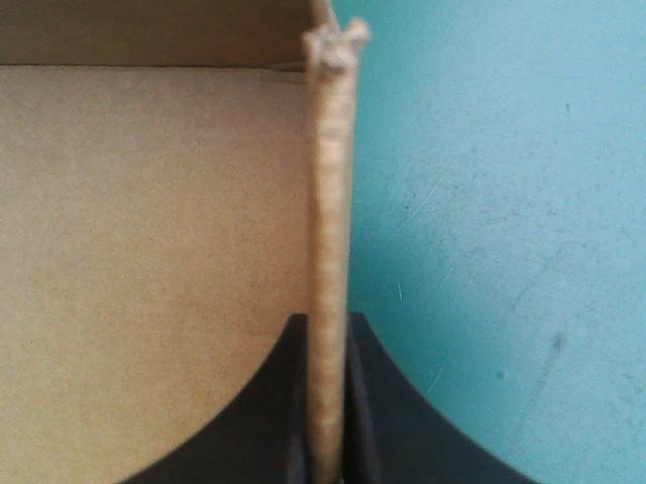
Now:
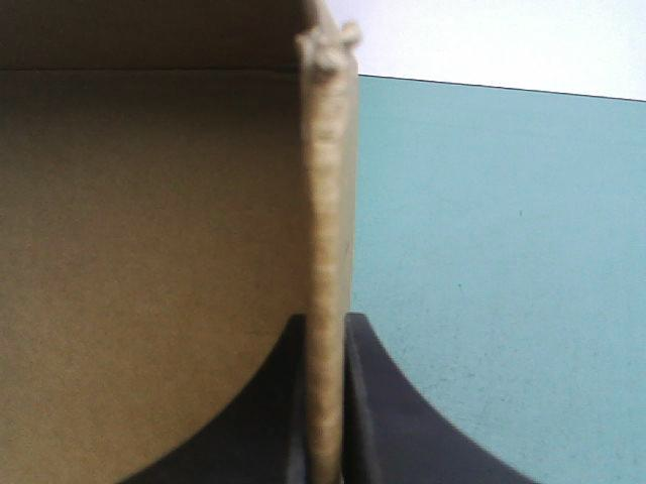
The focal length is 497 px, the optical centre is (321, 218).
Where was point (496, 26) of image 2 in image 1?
out of view
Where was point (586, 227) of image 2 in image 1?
out of view
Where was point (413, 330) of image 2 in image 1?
[489, 153]
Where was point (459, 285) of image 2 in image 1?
[564, 104]
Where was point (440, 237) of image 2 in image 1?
[554, 38]
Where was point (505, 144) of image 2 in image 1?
out of view
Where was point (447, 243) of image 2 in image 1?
[562, 47]
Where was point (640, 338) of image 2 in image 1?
out of view
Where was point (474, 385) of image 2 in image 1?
[551, 225]
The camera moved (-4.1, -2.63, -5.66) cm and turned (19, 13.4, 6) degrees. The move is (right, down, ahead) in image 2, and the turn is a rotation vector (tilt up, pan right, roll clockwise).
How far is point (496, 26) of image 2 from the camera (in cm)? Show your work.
Match in image 1: out of view, so can't triangulate
Depth: about 54.4 cm
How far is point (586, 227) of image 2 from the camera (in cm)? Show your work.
Match in image 1: out of view, so can't triangulate
Depth: about 42.3 cm
